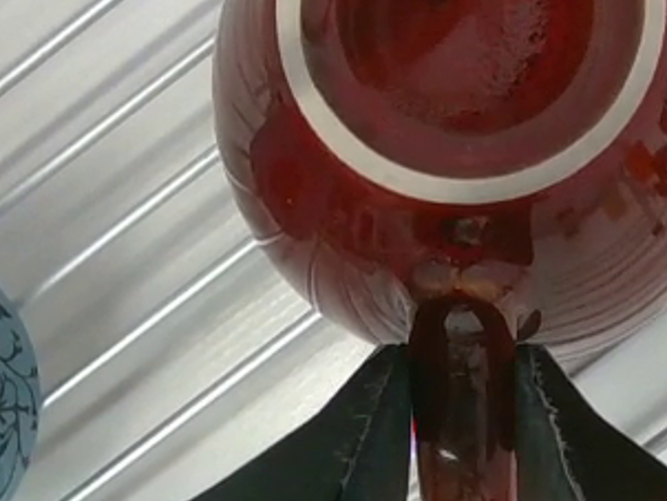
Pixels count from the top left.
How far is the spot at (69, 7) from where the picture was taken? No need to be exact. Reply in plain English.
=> Roughly 27 centimetres from the viewpoint.
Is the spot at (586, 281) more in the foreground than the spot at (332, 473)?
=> no
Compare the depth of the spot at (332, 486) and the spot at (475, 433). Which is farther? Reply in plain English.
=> The spot at (475, 433).
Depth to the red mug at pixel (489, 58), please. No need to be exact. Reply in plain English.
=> The red mug at pixel (489, 58) sits about 13 centimetres away.
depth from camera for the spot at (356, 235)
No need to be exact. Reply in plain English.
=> About 13 centimetres.
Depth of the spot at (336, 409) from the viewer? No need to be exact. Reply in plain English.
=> The depth is 11 centimetres.
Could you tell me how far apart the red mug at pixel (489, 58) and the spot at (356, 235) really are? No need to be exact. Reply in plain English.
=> ~3 centimetres
